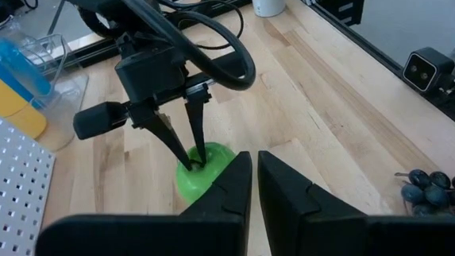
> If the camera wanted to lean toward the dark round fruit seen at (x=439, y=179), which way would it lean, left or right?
Right
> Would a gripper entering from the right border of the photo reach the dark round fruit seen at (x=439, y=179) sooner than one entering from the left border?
Yes
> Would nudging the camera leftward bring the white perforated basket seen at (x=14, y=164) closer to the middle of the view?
Yes
